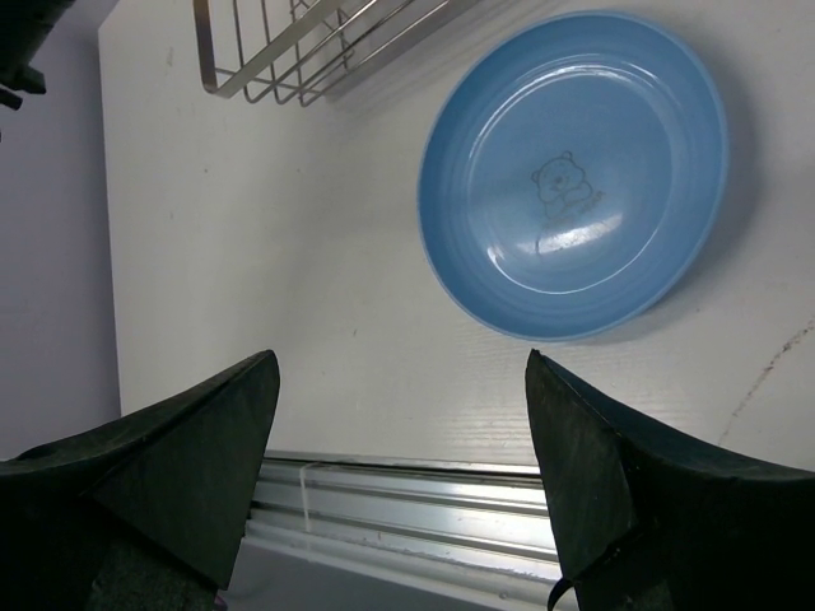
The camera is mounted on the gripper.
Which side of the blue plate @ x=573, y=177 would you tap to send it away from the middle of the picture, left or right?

Left

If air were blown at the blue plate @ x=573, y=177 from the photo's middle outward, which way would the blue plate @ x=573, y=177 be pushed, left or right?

Right

